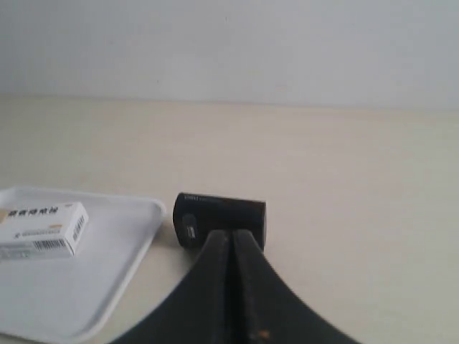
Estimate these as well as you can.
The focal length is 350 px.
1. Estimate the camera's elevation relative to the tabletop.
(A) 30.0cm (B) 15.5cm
A
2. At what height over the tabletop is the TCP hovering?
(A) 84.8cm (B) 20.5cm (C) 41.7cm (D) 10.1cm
B
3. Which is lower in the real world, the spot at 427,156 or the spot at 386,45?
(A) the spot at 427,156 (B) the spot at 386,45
A
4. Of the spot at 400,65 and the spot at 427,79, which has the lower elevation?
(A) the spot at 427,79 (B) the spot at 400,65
A
